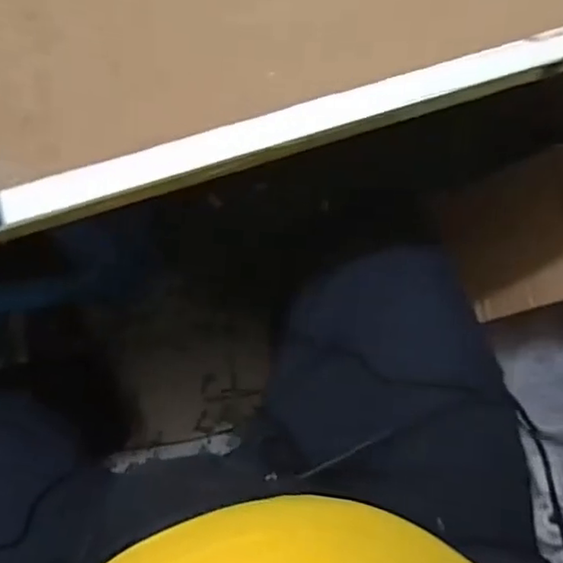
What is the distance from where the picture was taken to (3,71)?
0.37m

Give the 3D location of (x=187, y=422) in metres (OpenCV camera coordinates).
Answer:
(-0.168, 0.245, 1.021)

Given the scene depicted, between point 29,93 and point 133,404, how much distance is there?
0.72 meters

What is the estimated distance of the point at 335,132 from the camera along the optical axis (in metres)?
0.37

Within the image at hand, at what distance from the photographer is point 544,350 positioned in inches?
35.58

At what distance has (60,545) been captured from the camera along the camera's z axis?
1.559 ft

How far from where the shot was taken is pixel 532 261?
707mm

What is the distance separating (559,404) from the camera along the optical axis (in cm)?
88.1

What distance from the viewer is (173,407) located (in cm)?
102.4

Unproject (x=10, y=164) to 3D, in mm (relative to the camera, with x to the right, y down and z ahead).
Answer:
(-170, -71, 361)

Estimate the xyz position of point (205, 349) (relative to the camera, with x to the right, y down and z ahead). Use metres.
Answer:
(-0.140, 0.120, 1.039)

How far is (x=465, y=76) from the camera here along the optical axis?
36.7cm

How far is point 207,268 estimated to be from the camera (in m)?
1.04
